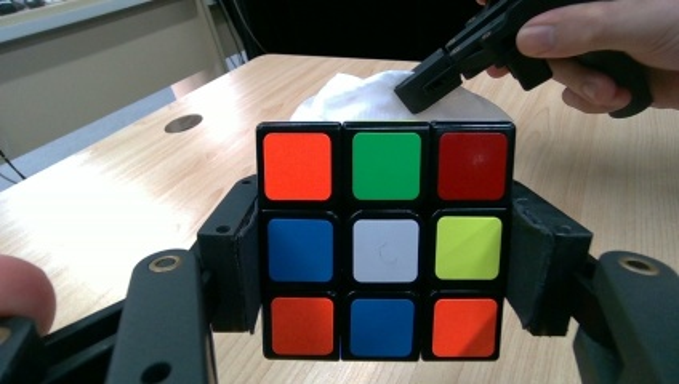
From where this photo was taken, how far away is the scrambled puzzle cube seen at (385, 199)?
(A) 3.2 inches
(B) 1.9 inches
(A)
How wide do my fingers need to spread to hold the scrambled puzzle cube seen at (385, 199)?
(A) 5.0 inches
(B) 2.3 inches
(B)
